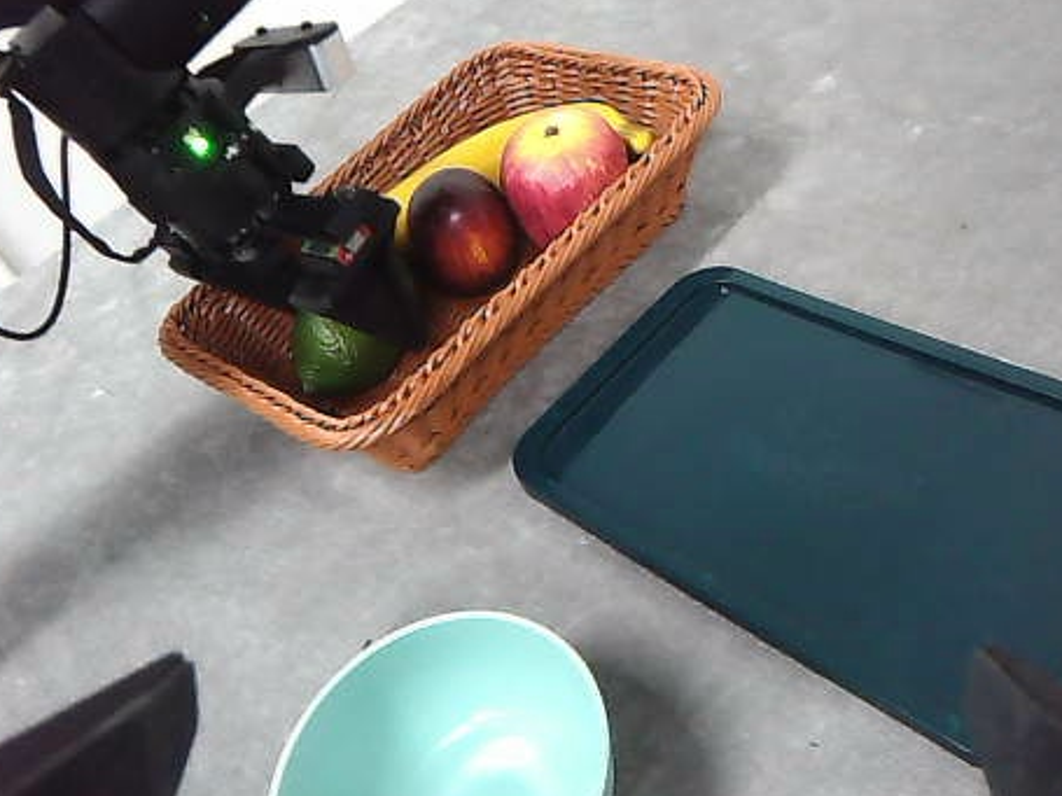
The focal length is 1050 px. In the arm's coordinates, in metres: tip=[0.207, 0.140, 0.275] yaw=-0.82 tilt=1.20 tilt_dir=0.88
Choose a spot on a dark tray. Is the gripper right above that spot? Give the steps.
Dark tray: at (867, 491)
Spot straight below the gripper: below the image
Error right in the image ~ 0.048 m
Error up in the image ~ 0.230 m
Image right, in the arm's axes = (cos(yaw), sin(yaw)) = (cos(-0.82), sin(-0.82)) = (0.682, -0.731)
Image up, in the arm's axes = (-sin(yaw), cos(yaw)) = (0.731, 0.682)
Move = error right * image right + error up * image up = 0.048 * (0.682, -0.731) + 0.230 * (0.731, 0.682) = (0.201, 0.122) m
Goal = tip + move = (0.207, 0.140) + (0.201, 0.122) = (0.408, 0.262) m
Length of the move = sqrt(0.201**2 + 0.122**2) = 0.235 m
Lined up (within 0.02 m)? 0.235 >= 0.02, so no
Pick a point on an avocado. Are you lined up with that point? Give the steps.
Avocado: at (341, 358)
Spot straight below the gripper: below the image
Error right in the image ~ -0.188 m
Error up in the image ~ 0.341 m
Image right, in the arm's axes = (cos(yaw), sin(yaw)) = (cos(-0.82), sin(-0.82)) = (0.682, -0.731)
Image up, in the arm's axes = (-sin(yaw), cos(yaw)) = (0.731, 0.682)
Move = error right * image right + error up * image up = -0.188 * (0.682, -0.731) + 0.341 * (0.731, 0.682) = (0.121, 0.370) m
Goal = tip + move = (0.207, 0.140) + (0.121, 0.370) = (0.328, 0.510) m
Length of the move = sqrt(0.121**2 + 0.370**2) = 0.389 m
Lined up (within 0.02 m)? 0.389 >= 0.02, so no
